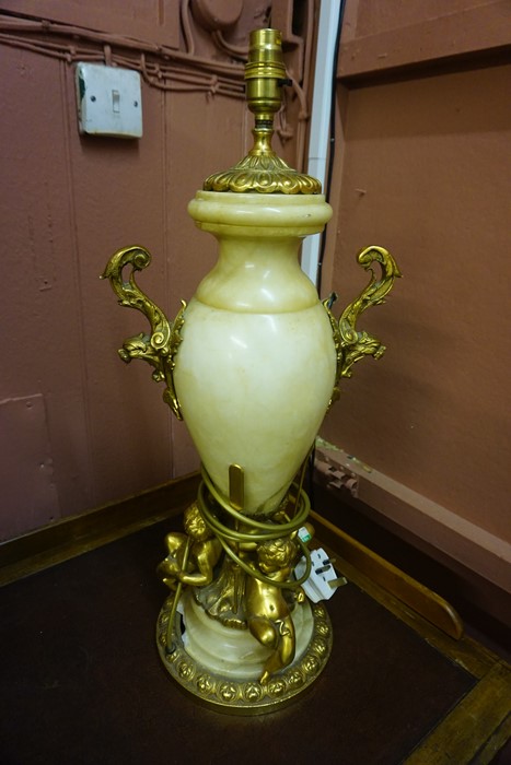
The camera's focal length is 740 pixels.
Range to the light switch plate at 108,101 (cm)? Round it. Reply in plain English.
88 centimeters or so.
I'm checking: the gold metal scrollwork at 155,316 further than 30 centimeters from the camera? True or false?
true
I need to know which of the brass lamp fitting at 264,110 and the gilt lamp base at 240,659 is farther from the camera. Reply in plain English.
The gilt lamp base is more distant.
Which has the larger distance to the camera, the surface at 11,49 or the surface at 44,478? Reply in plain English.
That's the surface at 44,478.
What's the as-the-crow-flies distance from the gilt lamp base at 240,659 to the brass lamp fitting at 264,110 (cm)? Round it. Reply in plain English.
approx 58 centimeters
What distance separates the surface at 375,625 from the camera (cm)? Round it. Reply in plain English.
Estimated at 91 centimeters.
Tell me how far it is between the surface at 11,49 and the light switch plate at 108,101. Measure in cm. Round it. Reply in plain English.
Looks like 12 centimeters.
